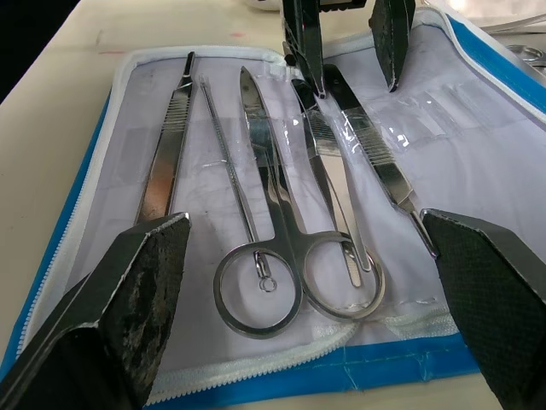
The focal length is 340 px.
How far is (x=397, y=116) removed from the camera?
0.455 feet

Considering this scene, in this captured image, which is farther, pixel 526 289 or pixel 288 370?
pixel 288 370

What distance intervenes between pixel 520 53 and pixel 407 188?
12.7 cm

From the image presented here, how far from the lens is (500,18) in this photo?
0.207 metres

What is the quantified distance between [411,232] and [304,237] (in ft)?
0.105

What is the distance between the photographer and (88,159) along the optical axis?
13.8 centimetres

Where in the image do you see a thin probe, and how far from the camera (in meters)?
(230, 172), 0.124 meters

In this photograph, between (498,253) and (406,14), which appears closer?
(498,253)

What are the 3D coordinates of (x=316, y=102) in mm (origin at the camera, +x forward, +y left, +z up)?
(149, -19, 44)

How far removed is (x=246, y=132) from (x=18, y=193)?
89 mm

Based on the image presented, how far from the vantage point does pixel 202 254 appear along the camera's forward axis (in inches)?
4.04

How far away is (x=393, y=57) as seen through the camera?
0.493 ft

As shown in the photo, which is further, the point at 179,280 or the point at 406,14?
the point at 406,14

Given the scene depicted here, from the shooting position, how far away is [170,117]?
144 millimetres

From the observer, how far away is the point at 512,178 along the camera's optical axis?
11.0 centimetres

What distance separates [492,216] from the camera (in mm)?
102

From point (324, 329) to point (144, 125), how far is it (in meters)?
0.108

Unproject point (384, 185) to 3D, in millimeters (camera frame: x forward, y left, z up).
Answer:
(113, -37, 6)
